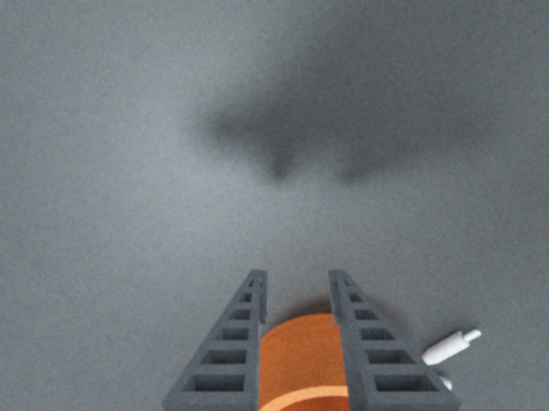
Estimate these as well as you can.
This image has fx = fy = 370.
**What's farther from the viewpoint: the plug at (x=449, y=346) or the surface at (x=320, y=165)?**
The plug at (x=449, y=346).

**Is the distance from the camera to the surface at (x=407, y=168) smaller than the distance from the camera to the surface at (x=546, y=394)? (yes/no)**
Yes.

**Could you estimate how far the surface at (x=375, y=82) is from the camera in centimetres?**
15.6 cm.

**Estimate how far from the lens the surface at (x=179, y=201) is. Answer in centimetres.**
18.9 cm.

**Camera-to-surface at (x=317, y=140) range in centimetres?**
17.0 cm.

